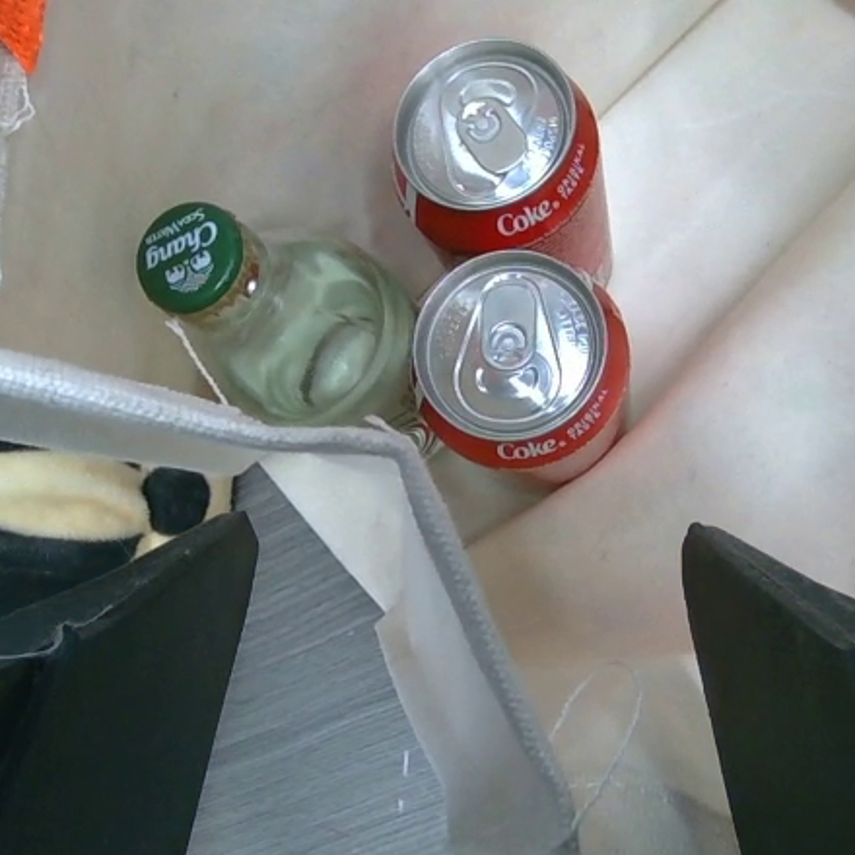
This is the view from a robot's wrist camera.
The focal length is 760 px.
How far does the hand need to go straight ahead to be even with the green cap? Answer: ~61 mm
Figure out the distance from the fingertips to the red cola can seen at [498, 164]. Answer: ~118 mm
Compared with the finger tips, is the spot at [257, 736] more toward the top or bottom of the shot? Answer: Bottom
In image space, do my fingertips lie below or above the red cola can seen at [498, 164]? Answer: Below
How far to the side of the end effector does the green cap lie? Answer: Left: 63 mm
